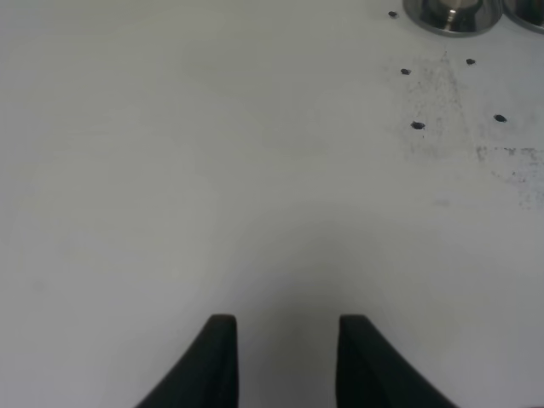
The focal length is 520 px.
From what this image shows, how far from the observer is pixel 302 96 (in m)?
0.42

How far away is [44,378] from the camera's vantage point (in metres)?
0.29

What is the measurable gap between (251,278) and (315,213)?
0.219 feet

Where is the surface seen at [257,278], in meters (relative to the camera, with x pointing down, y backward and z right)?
(0.048, -0.331, -0.009)

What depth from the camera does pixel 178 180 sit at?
1.220 ft

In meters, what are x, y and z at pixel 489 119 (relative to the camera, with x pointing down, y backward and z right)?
(-0.067, -0.412, 0.172)

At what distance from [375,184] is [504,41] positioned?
8.07 inches

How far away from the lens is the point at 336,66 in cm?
44.2

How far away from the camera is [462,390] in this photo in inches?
11.67

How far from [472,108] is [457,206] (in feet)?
0.33

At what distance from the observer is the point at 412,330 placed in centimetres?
31.5

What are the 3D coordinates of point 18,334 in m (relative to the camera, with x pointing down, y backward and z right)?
(0.076, -0.306, -0.148)

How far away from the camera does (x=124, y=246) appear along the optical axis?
340 millimetres

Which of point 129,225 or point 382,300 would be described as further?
point 129,225

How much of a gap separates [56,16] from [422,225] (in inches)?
14.53

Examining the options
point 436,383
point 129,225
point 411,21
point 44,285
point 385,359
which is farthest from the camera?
point 411,21

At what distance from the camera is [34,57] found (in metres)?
0.44

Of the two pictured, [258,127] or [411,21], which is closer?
[258,127]

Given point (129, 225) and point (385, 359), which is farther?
point (129, 225)

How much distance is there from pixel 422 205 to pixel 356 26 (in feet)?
0.64

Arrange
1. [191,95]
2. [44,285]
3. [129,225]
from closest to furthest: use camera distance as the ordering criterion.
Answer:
[44,285]
[129,225]
[191,95]

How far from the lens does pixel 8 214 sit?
0.35 meters

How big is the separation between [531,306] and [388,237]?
9.7 cm
